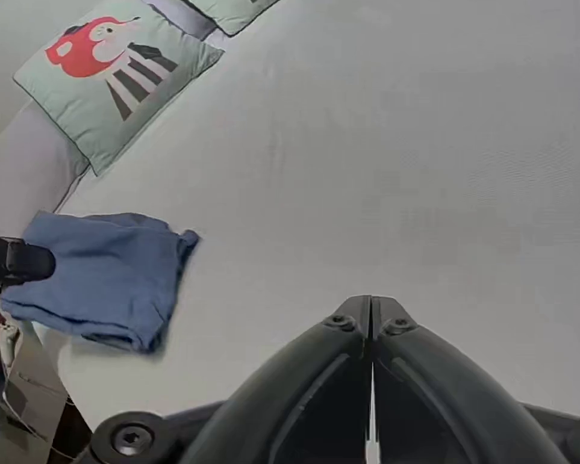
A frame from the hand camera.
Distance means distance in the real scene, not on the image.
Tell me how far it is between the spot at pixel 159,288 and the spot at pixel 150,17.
Around 28.1 inches
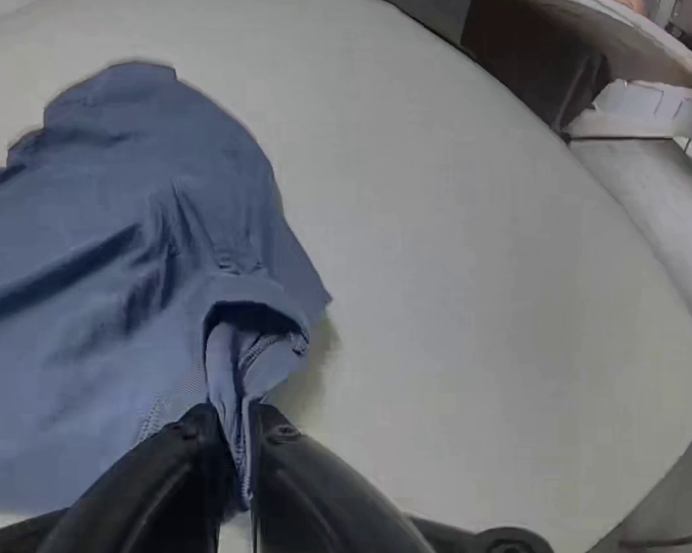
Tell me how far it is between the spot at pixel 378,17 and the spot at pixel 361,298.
Around 22.0 inches
